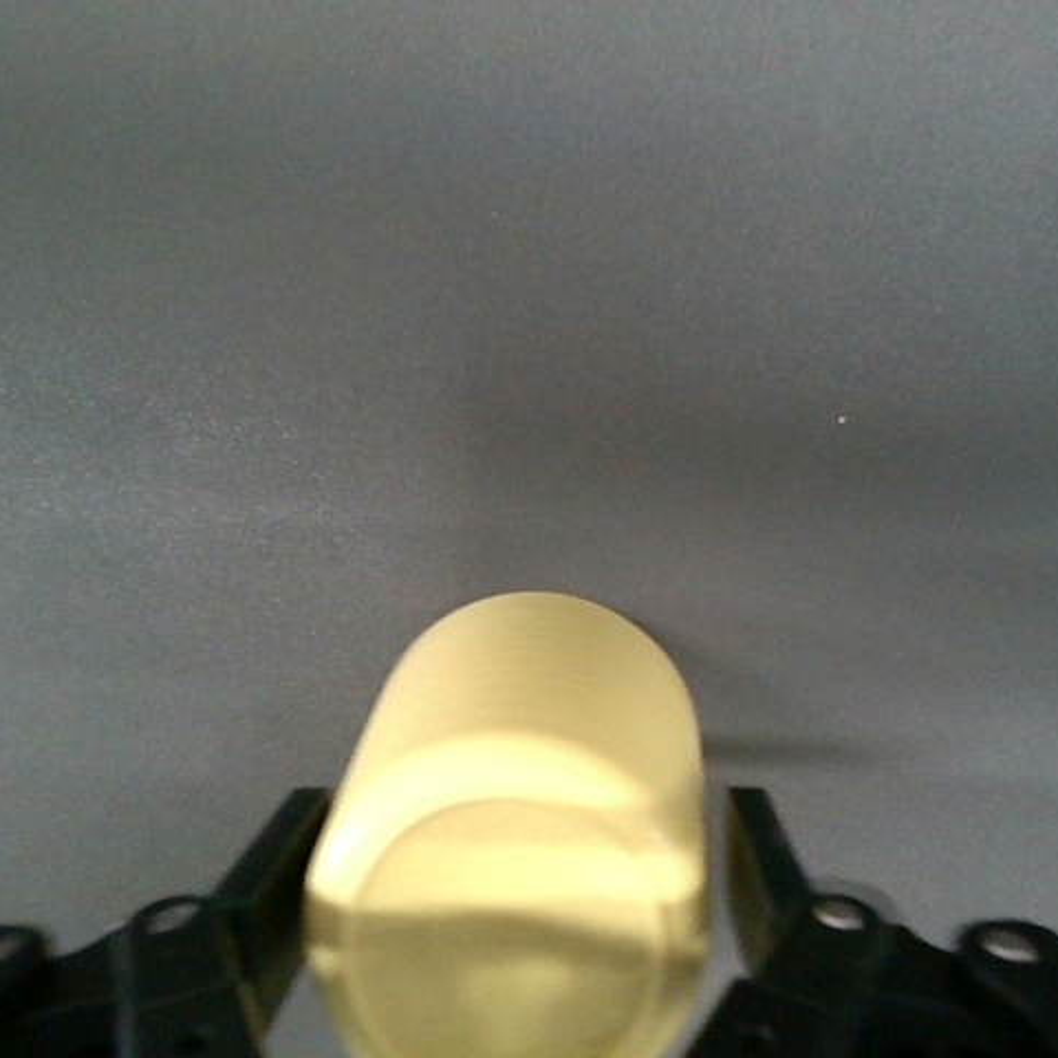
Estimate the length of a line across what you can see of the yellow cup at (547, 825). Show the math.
Actual size ≈ 5.4 cm
Endpoints: (327, 825), (702, 825)
Size in the image = 702 - 327 = 375 px
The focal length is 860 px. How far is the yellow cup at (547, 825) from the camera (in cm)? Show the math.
Depth = focal length × actual size / size in the image = 860 × 5.4 / 375 = 12.4 cm
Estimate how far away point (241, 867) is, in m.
0.126
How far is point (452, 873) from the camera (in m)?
0.116
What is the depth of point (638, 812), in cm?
11.7
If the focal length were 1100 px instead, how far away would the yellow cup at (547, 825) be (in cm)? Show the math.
Depth = focal length × actual size / size in the image = 1100 × 5.4 / 375 = 15.8 cm
